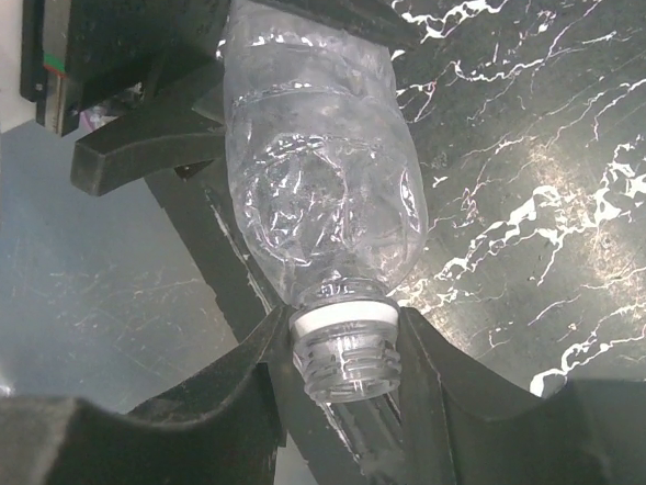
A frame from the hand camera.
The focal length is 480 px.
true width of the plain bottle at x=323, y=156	2 inches.
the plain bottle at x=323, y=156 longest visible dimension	5 inches.
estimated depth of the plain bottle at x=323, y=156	5 inches.
